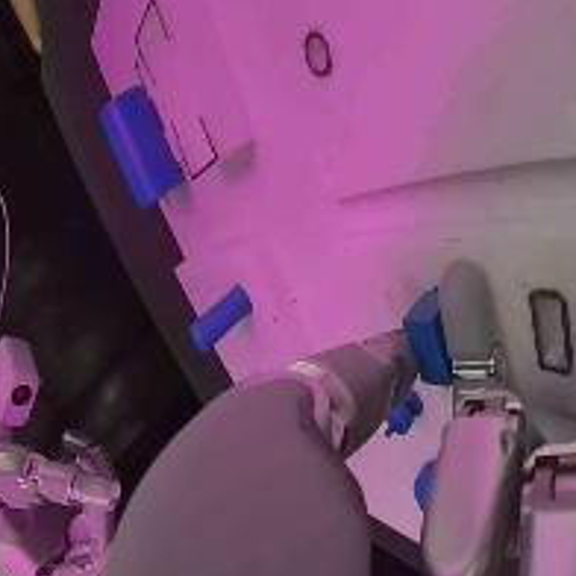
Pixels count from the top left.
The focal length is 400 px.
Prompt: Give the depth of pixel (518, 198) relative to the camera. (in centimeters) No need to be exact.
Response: 10 centimeters

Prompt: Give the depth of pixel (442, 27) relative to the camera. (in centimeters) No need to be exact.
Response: 9 centimeters

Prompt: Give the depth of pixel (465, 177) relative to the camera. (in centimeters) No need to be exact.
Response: 11 centimeters

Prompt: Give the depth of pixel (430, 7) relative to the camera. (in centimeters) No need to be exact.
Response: 9 centimeters

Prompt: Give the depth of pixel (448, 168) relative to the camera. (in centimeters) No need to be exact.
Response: 11 centimeters

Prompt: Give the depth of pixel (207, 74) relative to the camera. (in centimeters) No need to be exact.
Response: 18 centimeters

